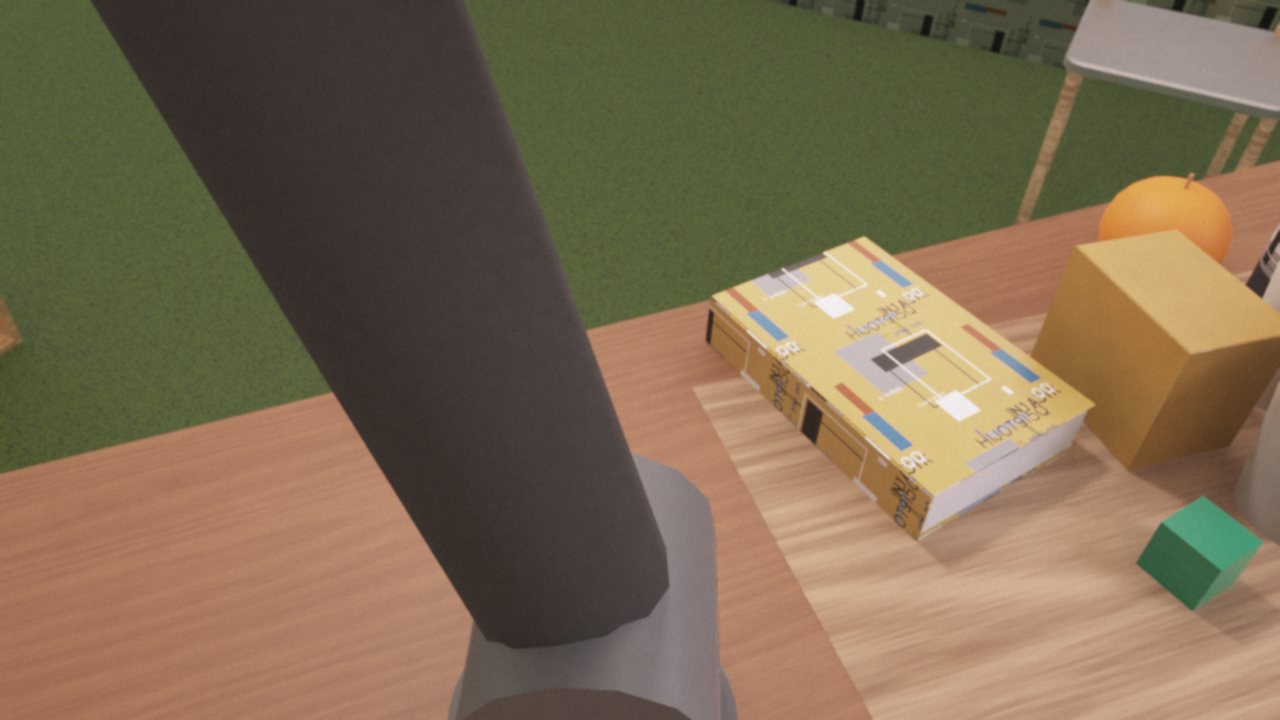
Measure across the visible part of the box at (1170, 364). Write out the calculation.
True span ~ 12.3 cm
Opposite edges: (1062, 276), (1242, 423)
Span in pixels = sqrt((1242 - 1062)**2 + (423 - 276)**2) = 232 px
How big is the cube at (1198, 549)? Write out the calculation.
True span ~ 4.6 cm
Opposite edges: (1168, 590), (1226, 514)
Span in pixels = sqrt((1226 - 1168)**2 + (590 - 514)**2) = 96 px
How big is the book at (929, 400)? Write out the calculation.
True span ~ 18.4 cm
Opposite edges: (789, 266), (1015, 482)
Span in pixels = sqrt((1015 - 789)**2 + (482 - 266)**2) = 313 px
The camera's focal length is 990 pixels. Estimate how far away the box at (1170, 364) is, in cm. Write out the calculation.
Depth = focal length * true span / span in pixels = 990 * 12.3 / 232 = 52.5 cm
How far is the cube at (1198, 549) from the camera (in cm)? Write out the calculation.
Depth = focal length * true span / span in pixels = 990 * 4.6 / 96 = 47.4 cm
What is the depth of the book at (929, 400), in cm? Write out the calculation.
Depth = focal length * true span / span in pixels = 990 * 18.4 / 313 = 58.2 cm
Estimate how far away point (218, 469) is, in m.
0.52
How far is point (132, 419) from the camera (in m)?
1.83
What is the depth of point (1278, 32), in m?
2.21
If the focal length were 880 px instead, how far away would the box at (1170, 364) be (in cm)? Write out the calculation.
Depth = focal length * true span / span in pixels = 880 * 12.3 / 232 = 46.7 cm
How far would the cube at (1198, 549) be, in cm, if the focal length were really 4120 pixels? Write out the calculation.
Depth = focal length * true span / span in pixels = 4120 * 4.6 / 96 = 197.4 cm
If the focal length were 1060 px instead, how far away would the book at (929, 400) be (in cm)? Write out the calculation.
Depth = focal length * true span / span in pixels = 1060 * 18.4 / 313 = 62.3 cm
